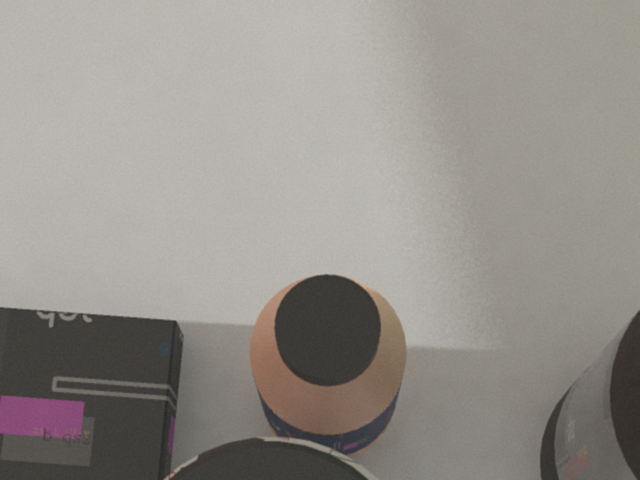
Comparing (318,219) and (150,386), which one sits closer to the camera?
(150,386)

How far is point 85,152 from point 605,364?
0.773 ft

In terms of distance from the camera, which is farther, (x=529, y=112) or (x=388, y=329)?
(x=529, y=112)

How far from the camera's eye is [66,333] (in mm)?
554

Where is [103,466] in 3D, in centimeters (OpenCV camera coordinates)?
(-7.2, 7.6, 54.3)

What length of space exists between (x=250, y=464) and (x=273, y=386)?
58mm

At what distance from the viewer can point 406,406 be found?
0.577m

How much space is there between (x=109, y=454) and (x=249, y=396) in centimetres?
5.9

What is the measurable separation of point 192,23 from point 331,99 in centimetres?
6.1

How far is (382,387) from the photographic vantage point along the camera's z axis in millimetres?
483

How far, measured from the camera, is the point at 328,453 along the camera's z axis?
42.9 centimetres

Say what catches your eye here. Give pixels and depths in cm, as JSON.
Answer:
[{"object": "bottle", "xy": [329, 362], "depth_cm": 45.4}]

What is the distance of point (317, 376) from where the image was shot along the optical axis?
45.3cm

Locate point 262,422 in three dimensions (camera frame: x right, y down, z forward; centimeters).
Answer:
(-2.0, 6.5, 57.6)

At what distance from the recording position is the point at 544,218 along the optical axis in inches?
23.38

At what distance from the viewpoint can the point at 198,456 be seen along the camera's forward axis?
447 mm

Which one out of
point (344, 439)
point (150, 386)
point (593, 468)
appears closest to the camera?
point (593, 468)

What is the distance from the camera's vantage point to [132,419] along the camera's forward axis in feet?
1.793
